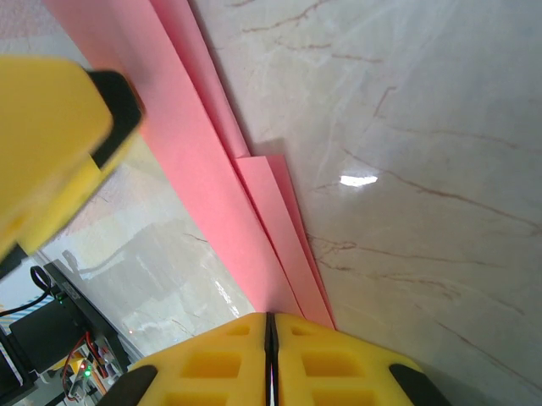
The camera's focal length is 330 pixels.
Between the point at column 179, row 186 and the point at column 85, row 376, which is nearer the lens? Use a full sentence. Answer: Weighing the point at column 85, row 376 against the point at column 179, row 186 for camera distance, the nearer is the point at column 179, row 186.
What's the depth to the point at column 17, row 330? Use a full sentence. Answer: The point at column 17, row 330 sits 34.1cm from the camera.
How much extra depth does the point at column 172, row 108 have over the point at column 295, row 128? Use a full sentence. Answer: Taking the point at column 295, row 128 as the reference, the point at column 172, row 108 is farther away by 2.2cm.
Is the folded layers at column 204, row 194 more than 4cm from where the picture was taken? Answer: yep
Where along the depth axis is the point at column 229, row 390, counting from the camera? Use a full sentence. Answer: The distance between the lens and the point at column 229, row 390 is 5.6cm.
